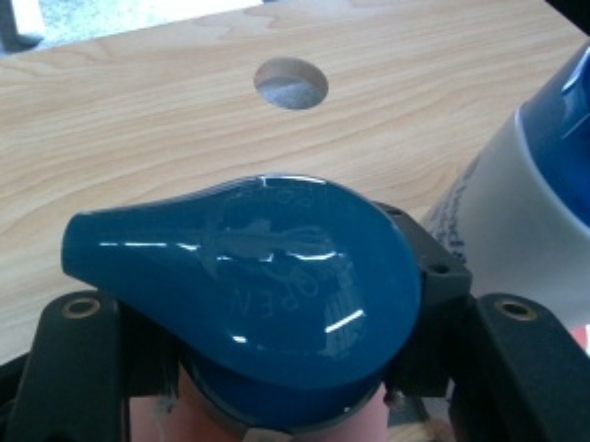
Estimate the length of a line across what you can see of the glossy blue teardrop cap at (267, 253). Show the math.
True span ≈ 3.9 cm
Opposite edges: (186, 345), (330, 183)
Apparent span = √((330 − 186)² + (345 − 183)²) = 217 px
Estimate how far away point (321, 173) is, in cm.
25.9
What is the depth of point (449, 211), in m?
0.093
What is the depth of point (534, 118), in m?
0.086
